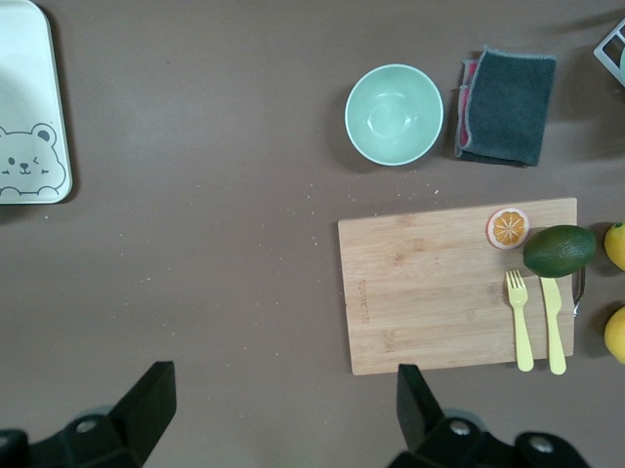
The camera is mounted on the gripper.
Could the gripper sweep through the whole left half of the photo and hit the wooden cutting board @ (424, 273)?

no

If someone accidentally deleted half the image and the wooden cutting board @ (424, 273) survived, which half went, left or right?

left

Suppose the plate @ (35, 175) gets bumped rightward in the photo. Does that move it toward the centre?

yes

